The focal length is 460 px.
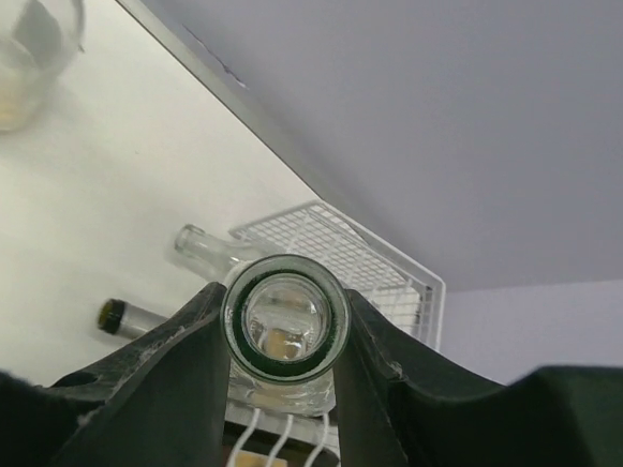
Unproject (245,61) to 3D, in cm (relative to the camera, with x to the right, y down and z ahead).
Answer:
(-7.7, -19.9, 53.2)

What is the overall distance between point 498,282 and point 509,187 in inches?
8.08

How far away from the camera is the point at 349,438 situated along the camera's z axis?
10.8 centimetres

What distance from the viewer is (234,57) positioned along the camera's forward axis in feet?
1.75

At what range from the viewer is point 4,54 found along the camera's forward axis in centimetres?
26.2

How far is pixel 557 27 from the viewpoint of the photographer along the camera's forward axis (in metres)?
0.38

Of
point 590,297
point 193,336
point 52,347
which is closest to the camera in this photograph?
point 193,336

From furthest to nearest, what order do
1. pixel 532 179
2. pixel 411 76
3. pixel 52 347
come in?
1. pixel 532 179
2. pixel 411 76
3. pixel 52 347

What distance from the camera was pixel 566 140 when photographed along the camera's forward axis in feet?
1.53

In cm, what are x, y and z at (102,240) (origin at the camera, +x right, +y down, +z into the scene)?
(-19.2, 0.6, 41.5)

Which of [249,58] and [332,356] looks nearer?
[332,356]

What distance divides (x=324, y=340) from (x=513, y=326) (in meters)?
0.63

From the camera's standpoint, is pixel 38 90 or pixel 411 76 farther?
pixel 411 76

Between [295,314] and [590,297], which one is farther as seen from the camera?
[590,297]

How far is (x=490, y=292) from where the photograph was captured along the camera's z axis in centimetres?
71.8

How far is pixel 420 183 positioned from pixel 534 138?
0.487ft

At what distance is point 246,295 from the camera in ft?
0.34

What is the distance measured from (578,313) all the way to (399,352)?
61.9cm

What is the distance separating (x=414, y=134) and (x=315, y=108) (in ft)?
0.39

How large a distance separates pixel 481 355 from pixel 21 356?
1.864 feet

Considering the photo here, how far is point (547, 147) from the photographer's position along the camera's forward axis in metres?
0.48

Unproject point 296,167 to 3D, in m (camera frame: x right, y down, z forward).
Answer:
(-0.020, -0.086, 0.605)

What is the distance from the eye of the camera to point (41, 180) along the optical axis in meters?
0.39
